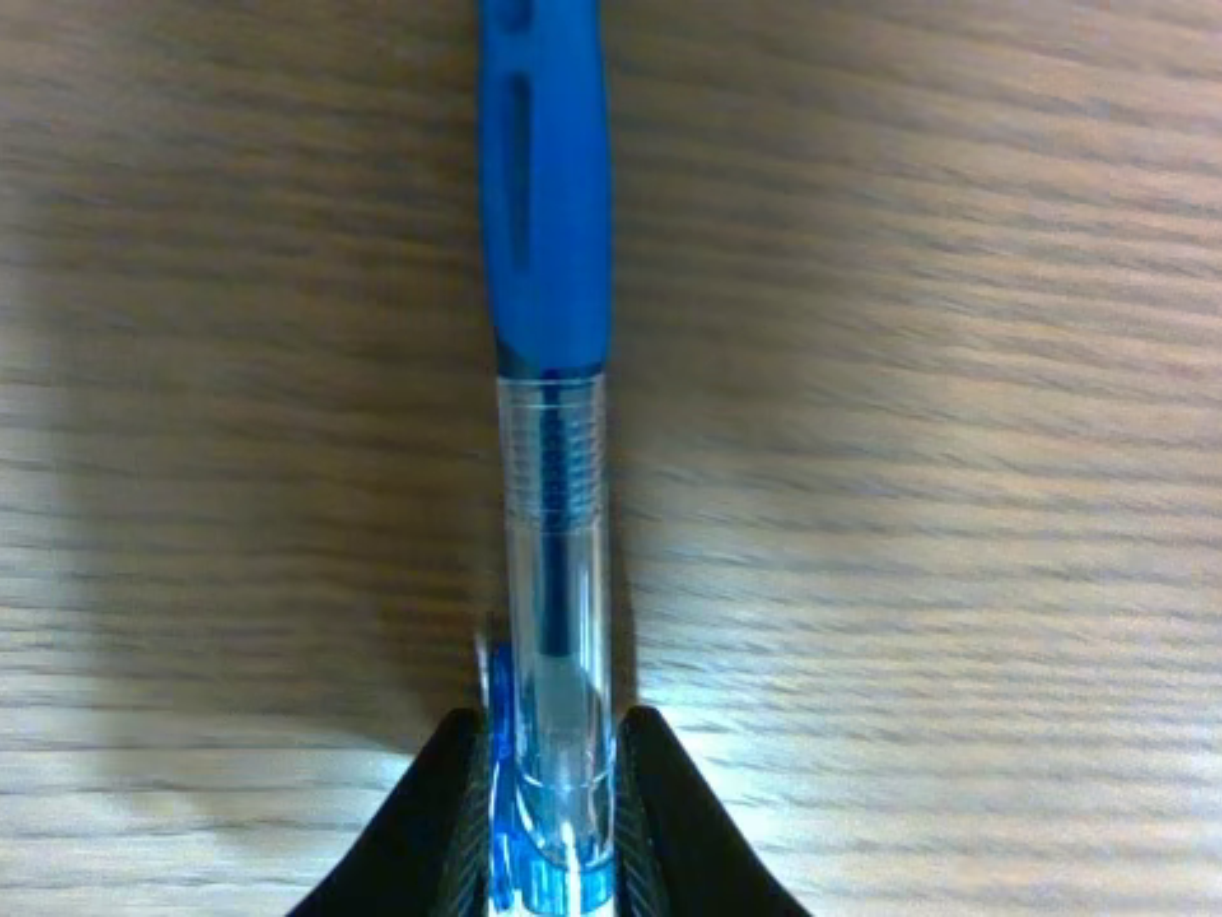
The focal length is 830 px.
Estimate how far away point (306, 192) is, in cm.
7.9
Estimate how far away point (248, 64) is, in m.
0.075
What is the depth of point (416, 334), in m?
0.084
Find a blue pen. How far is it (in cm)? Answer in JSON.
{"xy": [543, 92], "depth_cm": 7.4}
